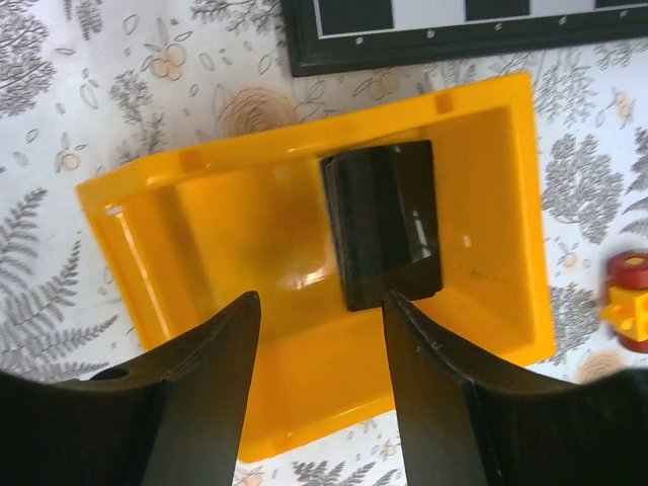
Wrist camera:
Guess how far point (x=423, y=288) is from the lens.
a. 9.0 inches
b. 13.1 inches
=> a
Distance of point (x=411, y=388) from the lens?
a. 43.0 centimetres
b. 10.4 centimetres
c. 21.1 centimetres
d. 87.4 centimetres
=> b
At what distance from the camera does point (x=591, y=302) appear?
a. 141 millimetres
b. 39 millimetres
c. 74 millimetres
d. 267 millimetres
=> d
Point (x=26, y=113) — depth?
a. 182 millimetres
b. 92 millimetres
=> a
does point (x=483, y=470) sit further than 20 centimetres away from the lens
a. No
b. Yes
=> a
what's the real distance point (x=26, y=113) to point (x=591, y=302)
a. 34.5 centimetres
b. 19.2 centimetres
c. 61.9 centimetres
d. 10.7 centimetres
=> a
